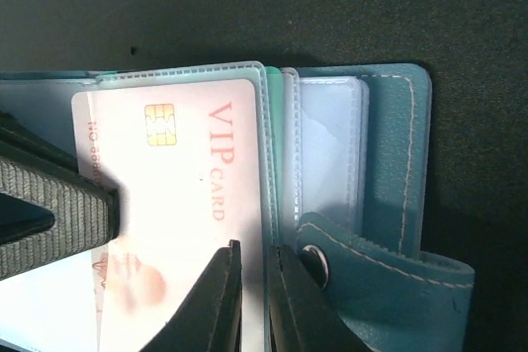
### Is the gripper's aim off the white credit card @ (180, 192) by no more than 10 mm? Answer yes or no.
no

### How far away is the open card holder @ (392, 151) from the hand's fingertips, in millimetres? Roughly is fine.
43 mm

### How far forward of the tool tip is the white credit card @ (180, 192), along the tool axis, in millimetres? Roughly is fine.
14 mm

